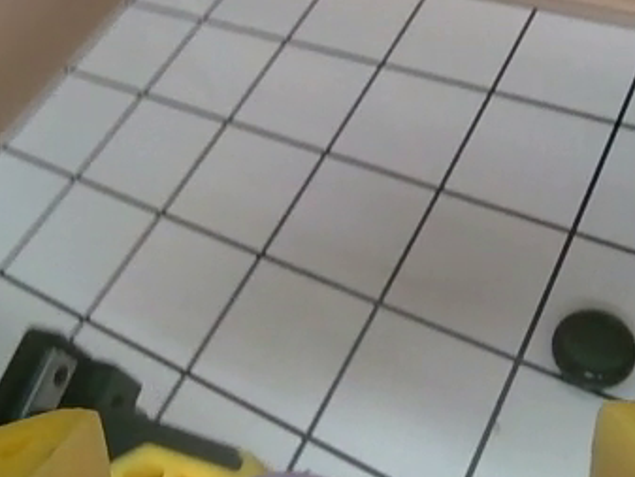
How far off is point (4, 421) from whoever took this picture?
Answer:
20.7 centimeters or so.
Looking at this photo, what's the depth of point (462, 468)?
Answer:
It's 44.9 centimeters away.
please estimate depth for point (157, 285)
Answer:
It's roughly 56.8 centimeters from the lens.
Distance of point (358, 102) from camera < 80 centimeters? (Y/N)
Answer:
Y.
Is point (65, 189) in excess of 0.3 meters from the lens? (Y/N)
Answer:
Y.
